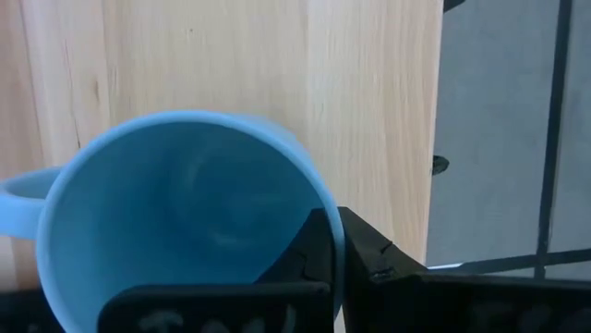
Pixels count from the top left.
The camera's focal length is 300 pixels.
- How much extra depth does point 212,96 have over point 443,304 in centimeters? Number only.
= 12.7
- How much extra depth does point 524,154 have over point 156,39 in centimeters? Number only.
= 129.2
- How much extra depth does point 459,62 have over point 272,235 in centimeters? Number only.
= 114.0
